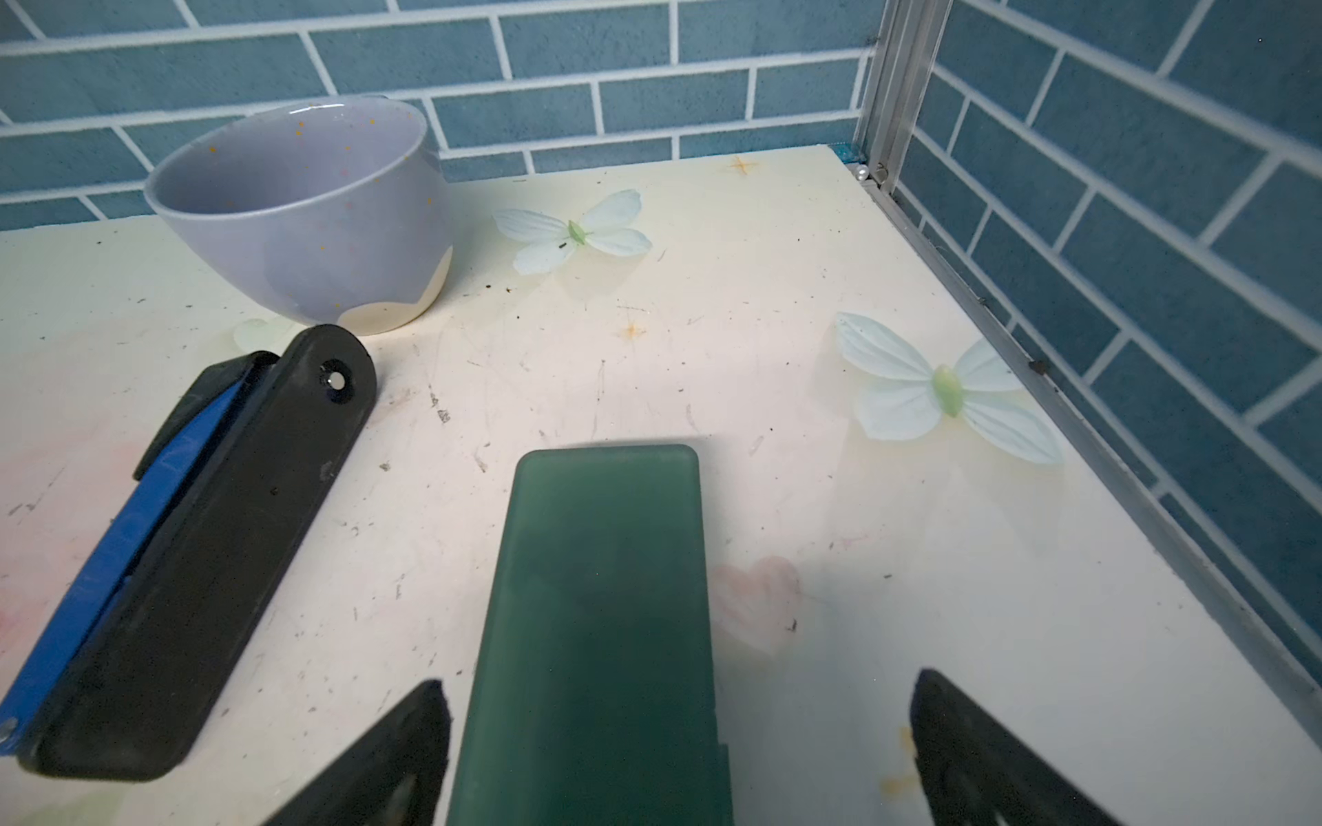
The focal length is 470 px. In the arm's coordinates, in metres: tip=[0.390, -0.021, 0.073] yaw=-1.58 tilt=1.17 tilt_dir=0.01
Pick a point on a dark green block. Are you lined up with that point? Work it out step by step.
Dark green block: at (589, 732)
Where the gripper would land if lowered straight down: (671, 728)
Error right in the image ≈ -0.022 m
Error up in the image ≈ -0.001 m
Image right, in the arm's axes = (cos(yaw), sin(yaw)) = (cos(-1.58), sin(-1.58)) = (-0.009, -1.000)
Image up, in the arm's axes = (-sin(yaw), cos(yaw)) = (1.000, -0.009)
Move = error right · image right + error up · image up = -0.022 · (-0.009, -1.000) + (-0.001) · (1.000, -0.009) = (-0.001, 0.022) m
Target = tip + move = (0.390, -0.021) + (-0.001, 0.022) = (0.389, 0.001) m
Length of the move = √((-0.001)² + 0.022²) = 0.022 m
Lined up (within 0.02 m)? 0.022 ≥ 0.02, so no
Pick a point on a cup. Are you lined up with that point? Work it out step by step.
Cup: at (314, 236)
Where the gripper would land if lowered straight down: (671, 728)
Error right in the image ≈ -0.146 m
Error up in the image ≈ 0.162 m
Image right, in the arm's axes = (cos(yaw), sin(yaw)) = (cos(-1.58), sin(-1.58)) = (-0.009, -1.000)
Image up, in the arm's axes = (-sin(yaw), cos(yaw)) = (1.000, -0.009)
Move = error right · image right + error up · image up = -0.146 · (-0.009, -1.000) + 0.162 · (1.000, -0.009) = (0.163, 0.145) m
Target = tip + move = (0.390, -0.021) + (0.163, 0.145) = (0.553, 0.124) m
Length of the move = √(0.163² + 0.145²) = 0.218 m
Lined up (within 0.02 m)? 0.218 ≥ 0.02, so no
